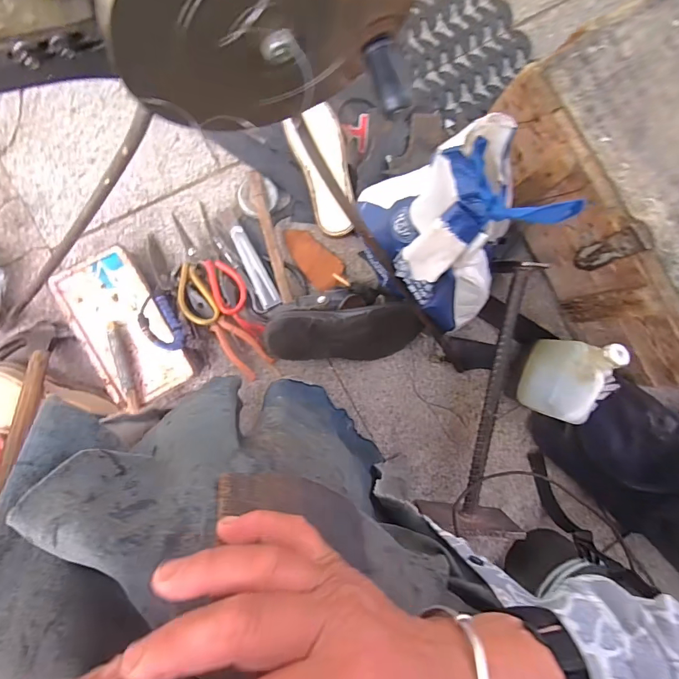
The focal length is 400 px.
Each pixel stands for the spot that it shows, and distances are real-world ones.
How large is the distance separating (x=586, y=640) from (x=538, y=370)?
445 millimetres

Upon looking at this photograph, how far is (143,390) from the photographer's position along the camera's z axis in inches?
22.72

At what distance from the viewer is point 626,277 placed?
538 millimetres

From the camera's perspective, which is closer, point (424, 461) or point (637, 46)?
point (637, 46)

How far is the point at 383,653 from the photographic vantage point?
0.152 m

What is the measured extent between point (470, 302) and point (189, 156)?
0.487 metres

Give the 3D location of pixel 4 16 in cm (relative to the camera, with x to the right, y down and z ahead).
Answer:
(-15.7, -15.2, 18.8)

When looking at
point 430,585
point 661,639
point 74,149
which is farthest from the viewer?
point 74,149

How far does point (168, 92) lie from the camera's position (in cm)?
22.0

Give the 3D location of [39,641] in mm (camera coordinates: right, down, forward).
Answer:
(-153, 153, 204)

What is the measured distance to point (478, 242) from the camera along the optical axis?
440 mm

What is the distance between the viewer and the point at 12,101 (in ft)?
1.986

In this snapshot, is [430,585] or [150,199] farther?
[150,199]

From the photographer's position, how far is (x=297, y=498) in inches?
9.53

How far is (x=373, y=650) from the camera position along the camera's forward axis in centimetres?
15.0

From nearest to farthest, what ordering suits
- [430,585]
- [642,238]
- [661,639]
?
[661,639]
[430,585]
[642,238]

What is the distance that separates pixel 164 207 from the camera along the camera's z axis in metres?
0.631

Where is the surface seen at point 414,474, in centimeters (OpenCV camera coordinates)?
(12.3, 22.1, 65.9)

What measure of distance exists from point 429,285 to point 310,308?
0.193 metres

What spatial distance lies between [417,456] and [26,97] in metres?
0.824

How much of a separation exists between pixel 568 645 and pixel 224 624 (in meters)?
0.178

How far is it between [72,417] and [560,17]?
93.9 cm

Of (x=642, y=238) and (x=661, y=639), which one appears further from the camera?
(x=642, y=238)
